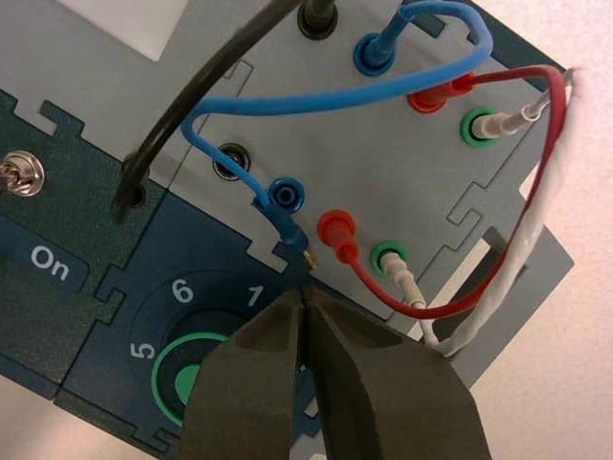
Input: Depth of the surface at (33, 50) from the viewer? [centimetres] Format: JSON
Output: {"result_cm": 13.5}
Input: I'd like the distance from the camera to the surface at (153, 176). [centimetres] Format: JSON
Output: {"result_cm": 14.6}
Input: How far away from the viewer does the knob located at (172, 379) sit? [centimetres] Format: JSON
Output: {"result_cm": 14.4}
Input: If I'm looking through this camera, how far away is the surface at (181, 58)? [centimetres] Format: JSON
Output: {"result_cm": 13.8}
